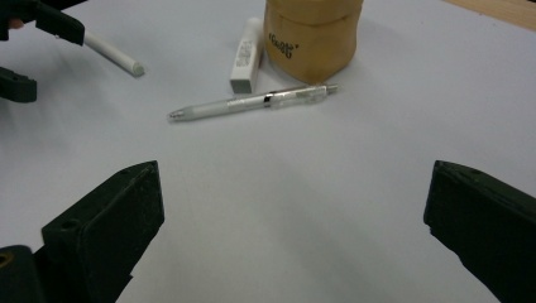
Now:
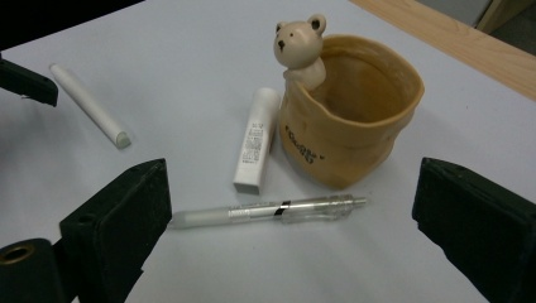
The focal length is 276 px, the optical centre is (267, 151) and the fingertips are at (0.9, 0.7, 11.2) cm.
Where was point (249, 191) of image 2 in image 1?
[243, 90]
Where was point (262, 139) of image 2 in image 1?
[251, 51]
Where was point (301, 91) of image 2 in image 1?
out of view
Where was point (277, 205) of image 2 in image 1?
[265, 94]
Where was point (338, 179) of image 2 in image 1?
[313, 69]
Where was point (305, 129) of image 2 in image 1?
[281, 23]
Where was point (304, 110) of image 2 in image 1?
[278, 3]
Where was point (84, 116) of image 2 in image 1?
[103, 60]
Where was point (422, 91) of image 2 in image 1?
out of view
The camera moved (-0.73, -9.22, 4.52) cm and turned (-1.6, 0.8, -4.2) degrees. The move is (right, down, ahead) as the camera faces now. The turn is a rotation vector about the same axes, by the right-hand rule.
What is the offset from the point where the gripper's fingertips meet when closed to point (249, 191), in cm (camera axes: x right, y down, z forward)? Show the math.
Match in image 1: (243, 90)
Lens distortion: small
With the camera's turn undone = (243, 90) rotated by (1.6, -0.8, 4.2) degrees = (244, 80)
Shift in y = 80 - 191 = -111 px
Pixels from centre = 80 - 151 = -71 px
Depth = (focal length × move down - pixels from centre × move ahead) / shift = (276 × (-9.22) - (-71) × 4.52) / (-111) = (-2544.72 - (-320.92)) / (-111) = -2223.8 / (-111) = 20.0 cm
Right of the camera = (x - centre x) × depth / focal length = (249 - 267) × 20.0 / 276 = -1.3 cm
Down from the camera = (y - centre y) × depth / focal length = (191 - 151) × 20.0 / 276 = 2.9 cm
From the fingertips = (right, down, depth) - fingertips = (-1.3, 2.9, 20.0) - (0.9, 0.7, 11.2) = (-2.2, 2.2, 8.8) cm
Between the fingers? no
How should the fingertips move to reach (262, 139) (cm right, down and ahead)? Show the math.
Match in image 1: (251, 51)
Lens distortion: small
With the camera's turn undone = (251, 51) rotated by (1.6, -0.8, 4.2) degrees = (255, 41)
Shift in y = 41 - 139 = -98 px
Pixels from centre = 41 - 151 = -110 px
Depth = (focal length × move down - pixels from centre × move ahead) / shift = (276 × (-9.22) - (-110) × 4.52) / (-98) = (-2544.72 - (-497.2)) / (-98) = -2047.52 / (-98) = 20.9 cm
Right of the camera = (x - centre x) × depth / focal length = (262 - 267) × 20.9 / 276 = -0.4 cm
Down from the camera = (y - centre y) × depth / focal length = (139 - 151) × 20.9 / 276 = -0.9 cm
From the fingertips = (right, down, depth) - fingertips = (-0.4, -0.9, 20.9) - (0.9, 0.7, 11.2) = (-1.3, -1.6, 9.7) cm
Between the fingers? no
